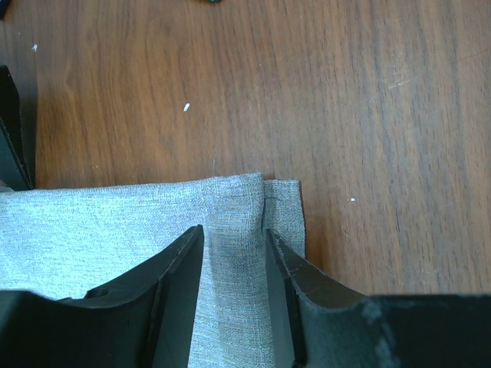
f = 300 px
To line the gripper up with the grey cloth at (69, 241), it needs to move 10.7 centimetres to the left.
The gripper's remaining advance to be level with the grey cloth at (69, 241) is 2.0 centimetres.
